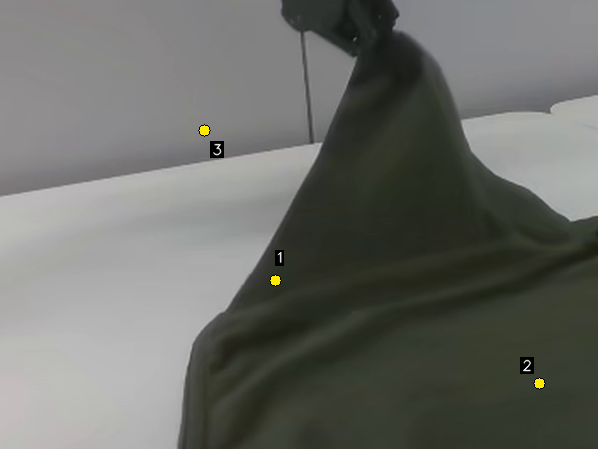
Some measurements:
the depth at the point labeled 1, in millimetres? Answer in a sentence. Seen from the camera, the point labeled 1 lies at a depth of 535 mm.
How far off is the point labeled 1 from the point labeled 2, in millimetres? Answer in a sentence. A straight line from the point labeled 2 to the point labeled 1 would be 166 mm long.
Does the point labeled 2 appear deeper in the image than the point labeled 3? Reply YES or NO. NO.
